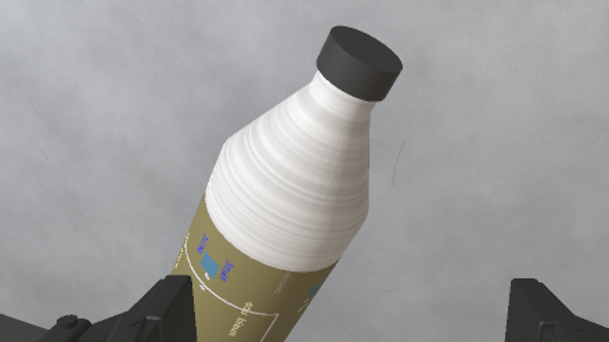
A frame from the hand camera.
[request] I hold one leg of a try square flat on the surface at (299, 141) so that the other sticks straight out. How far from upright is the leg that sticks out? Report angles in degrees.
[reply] 32°
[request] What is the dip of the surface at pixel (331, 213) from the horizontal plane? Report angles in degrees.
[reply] 44°
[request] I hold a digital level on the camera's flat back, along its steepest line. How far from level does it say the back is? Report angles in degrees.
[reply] 33°
